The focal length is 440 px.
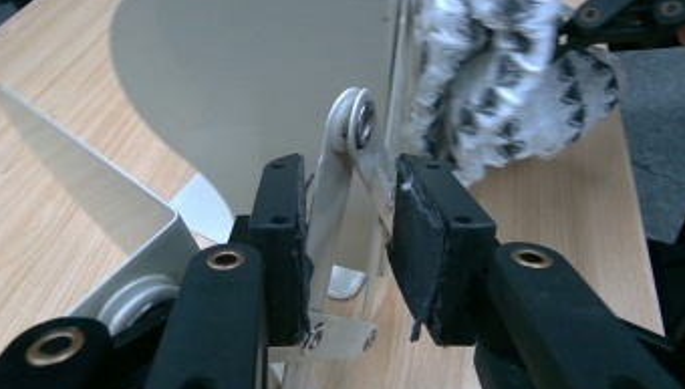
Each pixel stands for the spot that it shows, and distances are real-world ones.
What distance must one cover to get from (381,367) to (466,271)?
0.440 feet

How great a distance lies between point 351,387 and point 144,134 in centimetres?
23.9

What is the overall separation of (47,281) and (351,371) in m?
0.19

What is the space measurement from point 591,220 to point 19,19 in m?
0.58

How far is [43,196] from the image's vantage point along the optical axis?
0.29m

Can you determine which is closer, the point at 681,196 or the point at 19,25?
the point at 19,25

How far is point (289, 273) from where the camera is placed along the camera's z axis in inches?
3.12

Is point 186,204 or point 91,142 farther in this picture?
point 91,142

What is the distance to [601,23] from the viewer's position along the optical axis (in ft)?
0.49

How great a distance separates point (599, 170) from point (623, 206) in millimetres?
28

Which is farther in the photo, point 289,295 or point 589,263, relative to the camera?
point 589,263

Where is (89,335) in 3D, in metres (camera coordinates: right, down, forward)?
(-0.035, 0.020, 0.059)

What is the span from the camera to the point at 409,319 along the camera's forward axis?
0.21 metres

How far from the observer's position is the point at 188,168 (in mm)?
293

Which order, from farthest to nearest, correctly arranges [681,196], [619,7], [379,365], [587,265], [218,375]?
[681,196]
[587,265]
[379,365]
[619,7]
[218,375]

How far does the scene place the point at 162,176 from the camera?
0.29 m

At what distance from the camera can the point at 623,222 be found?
23.8cm

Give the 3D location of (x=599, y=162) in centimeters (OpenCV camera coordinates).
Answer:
(15.3, -1.9, 26.7)

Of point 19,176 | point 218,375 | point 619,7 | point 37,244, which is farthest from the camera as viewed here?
point 19,176

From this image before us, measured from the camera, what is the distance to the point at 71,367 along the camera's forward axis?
0.177 feet

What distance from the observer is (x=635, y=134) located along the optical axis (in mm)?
1212

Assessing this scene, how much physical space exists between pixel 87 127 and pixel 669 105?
1.46 m

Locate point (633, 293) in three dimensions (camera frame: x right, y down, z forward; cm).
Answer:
(13.8, 4.7, 21.1)
